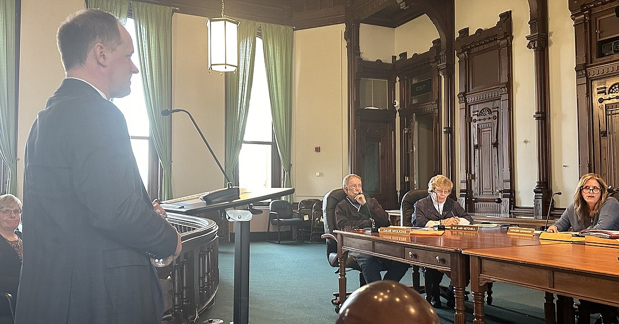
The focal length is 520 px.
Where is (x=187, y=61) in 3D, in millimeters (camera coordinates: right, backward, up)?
(-2293, -9852, 1901)

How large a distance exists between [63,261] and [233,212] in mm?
894

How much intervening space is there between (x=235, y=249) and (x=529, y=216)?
6.09m

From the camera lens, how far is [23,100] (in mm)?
8570

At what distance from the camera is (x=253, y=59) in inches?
405

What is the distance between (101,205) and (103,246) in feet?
0.41

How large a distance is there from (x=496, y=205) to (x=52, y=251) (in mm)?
7433

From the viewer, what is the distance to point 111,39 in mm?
1470

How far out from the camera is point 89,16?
1460mm

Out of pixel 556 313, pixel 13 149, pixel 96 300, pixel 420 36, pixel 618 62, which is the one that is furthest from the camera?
pixel 420 36

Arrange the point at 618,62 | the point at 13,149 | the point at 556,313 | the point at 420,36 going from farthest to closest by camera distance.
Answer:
the point at 420,36
the point at 13,149
the point at 618,62
the point at 556,313

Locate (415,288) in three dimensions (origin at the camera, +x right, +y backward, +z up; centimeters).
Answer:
(98, -482, -116)

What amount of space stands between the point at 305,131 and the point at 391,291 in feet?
33.4

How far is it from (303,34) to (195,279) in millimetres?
7624

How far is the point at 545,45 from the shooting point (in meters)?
7.13

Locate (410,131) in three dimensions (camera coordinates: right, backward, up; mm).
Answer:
(1975, -10234, 600)

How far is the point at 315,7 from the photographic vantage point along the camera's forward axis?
10.7 meters

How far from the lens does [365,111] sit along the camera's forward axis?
10.5 meters

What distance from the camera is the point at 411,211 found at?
536 centimetres

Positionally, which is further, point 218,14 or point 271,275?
point 218,14

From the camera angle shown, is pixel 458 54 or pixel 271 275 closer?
pixel 271 275

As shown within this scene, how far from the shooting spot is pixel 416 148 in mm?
10070

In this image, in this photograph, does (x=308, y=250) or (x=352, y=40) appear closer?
(x=308, y=250)
